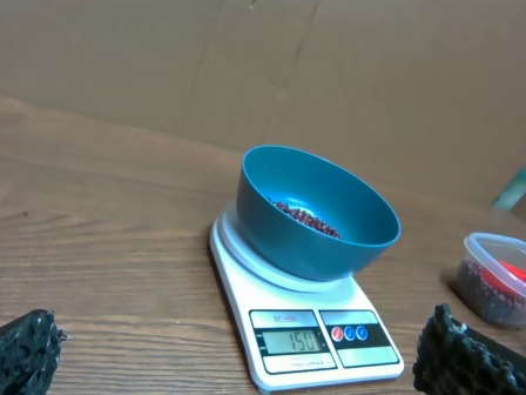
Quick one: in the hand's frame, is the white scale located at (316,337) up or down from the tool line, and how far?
down 17.8 cm
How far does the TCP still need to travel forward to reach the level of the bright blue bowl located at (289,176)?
approx. 34.1 cm
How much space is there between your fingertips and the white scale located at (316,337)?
approx. 25.2 cm
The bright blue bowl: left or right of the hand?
right
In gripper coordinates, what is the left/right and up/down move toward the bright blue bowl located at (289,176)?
right 5.0 cm, then down 10.3 cm
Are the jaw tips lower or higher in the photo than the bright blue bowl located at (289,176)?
lower
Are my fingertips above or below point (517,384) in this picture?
above
